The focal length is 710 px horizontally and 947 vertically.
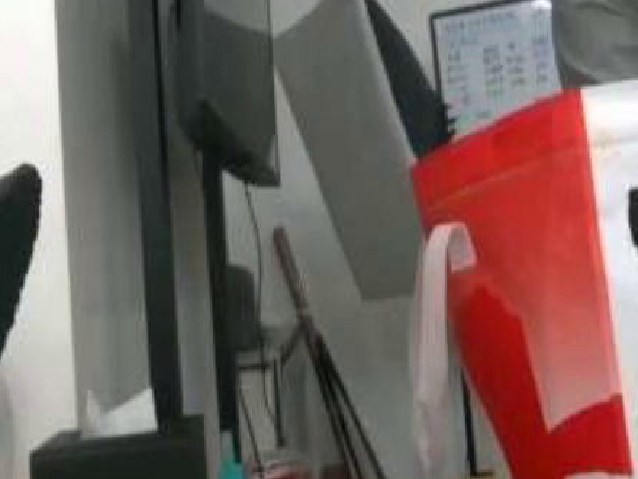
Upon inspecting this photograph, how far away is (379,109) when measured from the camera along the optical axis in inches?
72.38

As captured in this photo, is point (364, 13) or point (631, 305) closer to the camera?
point (631, 305)

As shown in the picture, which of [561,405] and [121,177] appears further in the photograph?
[121,177]

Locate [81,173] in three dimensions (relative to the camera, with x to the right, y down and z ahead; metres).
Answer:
(-0.355, -0.075, 1.037)

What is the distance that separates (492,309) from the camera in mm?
445

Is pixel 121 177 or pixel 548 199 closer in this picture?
pixel 548 199

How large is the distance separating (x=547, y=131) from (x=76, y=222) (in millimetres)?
772

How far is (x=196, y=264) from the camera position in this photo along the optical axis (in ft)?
4.747

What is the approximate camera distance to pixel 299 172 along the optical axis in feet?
10.316

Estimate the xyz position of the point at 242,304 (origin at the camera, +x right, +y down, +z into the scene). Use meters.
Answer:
(-0.224, 0.143, 2.093)

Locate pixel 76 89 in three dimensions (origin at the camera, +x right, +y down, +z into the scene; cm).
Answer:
(-36.5, -17.0, 103.3)

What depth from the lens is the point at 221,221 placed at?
158.0 cm

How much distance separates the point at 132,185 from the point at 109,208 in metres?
0.132

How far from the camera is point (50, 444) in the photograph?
2.861ft

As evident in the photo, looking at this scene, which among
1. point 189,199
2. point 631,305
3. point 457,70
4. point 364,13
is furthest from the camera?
point 457,70

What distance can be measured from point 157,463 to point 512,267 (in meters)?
0.576

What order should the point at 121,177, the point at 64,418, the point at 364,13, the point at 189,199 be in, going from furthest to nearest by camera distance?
the point at 364,13 → the point at 189,199 → the point at 121,177 → the point at 64,418

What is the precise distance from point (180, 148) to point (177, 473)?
65.1 centimetres

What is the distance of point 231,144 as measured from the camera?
1.161 metres

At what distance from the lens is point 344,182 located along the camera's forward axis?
6.945 ft

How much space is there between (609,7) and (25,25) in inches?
36.52

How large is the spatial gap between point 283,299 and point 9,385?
2.100 metres

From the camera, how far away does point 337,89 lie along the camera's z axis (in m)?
1.943
